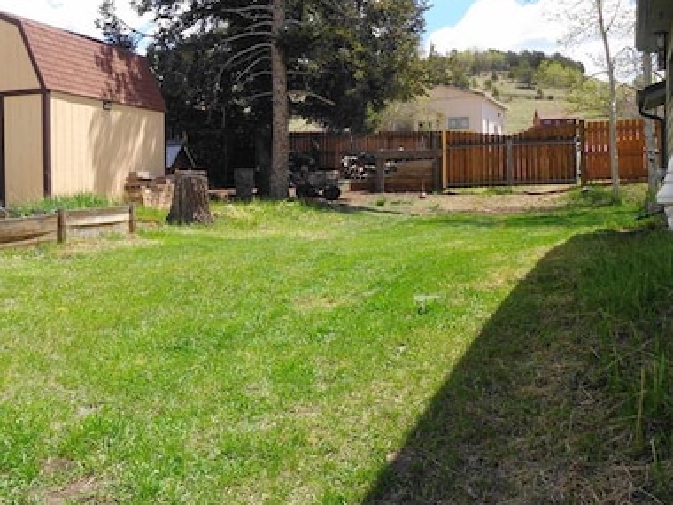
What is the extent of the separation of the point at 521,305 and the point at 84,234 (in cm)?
650

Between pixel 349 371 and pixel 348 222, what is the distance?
386 inches

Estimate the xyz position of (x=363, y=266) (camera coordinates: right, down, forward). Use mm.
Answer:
(252, 128, 6824)

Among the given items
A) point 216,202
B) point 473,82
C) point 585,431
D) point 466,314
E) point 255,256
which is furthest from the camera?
point 473,82

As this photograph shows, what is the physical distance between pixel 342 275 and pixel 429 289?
124cm

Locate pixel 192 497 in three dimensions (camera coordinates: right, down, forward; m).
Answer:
(-0.55, 0.92, 2.71)

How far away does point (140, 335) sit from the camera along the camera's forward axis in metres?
4.60

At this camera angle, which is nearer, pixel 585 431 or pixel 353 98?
pixel 585 431

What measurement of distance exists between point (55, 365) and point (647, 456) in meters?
3.06

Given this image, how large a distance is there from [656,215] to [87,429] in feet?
22.7

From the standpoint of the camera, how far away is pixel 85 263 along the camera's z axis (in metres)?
7.30

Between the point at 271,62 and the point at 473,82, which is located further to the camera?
the point at 473,82

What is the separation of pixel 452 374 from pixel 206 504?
1.45 metres

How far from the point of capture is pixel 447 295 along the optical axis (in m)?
5.09

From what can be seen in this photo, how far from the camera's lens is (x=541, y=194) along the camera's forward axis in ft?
60.4

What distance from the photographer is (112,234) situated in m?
9.53

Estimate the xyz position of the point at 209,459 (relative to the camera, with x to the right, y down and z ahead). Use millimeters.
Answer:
(-526, 852, 2969)

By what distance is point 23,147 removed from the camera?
41.8 feet

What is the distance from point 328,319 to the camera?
4.84 m

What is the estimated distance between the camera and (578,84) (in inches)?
758

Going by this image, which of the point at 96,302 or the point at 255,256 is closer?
the point at 96,302

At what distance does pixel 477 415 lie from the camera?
124 inches

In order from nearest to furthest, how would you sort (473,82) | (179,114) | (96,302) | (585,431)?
(585,431) → (96,302) → (179,114) → (473,82)
